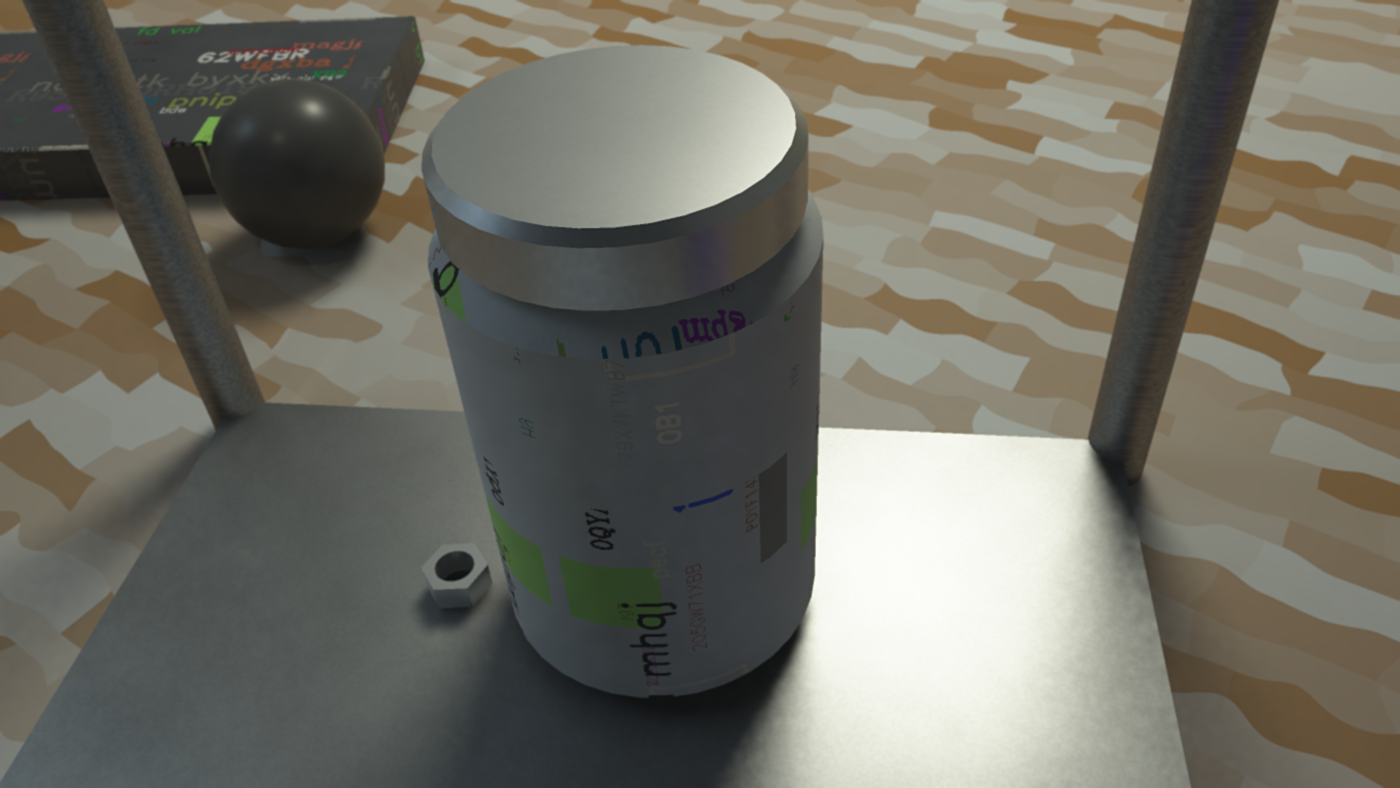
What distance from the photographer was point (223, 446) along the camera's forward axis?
11.86 inches

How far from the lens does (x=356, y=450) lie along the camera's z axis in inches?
11.71

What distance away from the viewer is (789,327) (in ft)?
0.610

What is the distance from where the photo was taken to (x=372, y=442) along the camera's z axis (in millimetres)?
299

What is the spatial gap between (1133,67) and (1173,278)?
237 mm

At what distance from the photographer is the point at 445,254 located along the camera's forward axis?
7.48 inches

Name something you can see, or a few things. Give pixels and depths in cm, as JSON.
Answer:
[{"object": "ball", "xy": [297, 163], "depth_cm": 34.7}, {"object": "jar", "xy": [637, 355], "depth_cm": 17.3}]

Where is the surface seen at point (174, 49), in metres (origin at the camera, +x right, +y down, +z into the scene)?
(-0.205, -0.134, 0.455)

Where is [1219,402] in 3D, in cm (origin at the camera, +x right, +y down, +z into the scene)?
(13.7, 0.2, 30.8)

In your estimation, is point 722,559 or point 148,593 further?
point 148,593

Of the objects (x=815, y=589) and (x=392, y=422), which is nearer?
(x=815, y=589)

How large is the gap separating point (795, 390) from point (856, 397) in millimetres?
122

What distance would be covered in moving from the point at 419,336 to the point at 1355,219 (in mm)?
291

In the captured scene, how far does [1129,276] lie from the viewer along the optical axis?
0.253 meters

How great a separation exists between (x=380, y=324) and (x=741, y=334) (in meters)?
0.202

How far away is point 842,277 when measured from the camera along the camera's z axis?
35.7cm

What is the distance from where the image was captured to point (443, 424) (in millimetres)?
303
